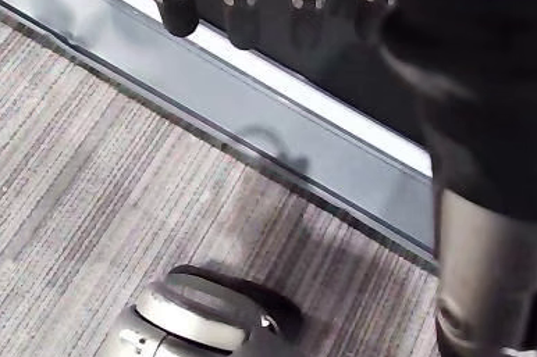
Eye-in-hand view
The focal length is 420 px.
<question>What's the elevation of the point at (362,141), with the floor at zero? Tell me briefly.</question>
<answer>Relative to the floor, the height of the point at (362,141) is 13.4cm.</answer>
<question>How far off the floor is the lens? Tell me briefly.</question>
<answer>The camera is 56.4cm above the floor.</answer>
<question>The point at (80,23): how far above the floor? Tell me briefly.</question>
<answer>Relative to the floor, the height of the point at (80,23) is 12.1cm.</answer>
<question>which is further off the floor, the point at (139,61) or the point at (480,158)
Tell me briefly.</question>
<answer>The one that's higher is the point at (480,158).</answer>
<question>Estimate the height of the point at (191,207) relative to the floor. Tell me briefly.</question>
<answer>Relative to the floor, the height of the point at (191,207) is 0.0cm.</answer>
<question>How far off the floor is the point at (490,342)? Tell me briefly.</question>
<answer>Relative to the floor, the height of the point at (490,342) is 45.1cm.</answer>
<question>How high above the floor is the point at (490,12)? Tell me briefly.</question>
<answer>Measured up from the floor, the point at (490,12) is at 51.0cm.</answer>
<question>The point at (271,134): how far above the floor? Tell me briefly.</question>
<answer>Relative to the floor, the height of the point at (271,134) is 12.9cm.</answer>
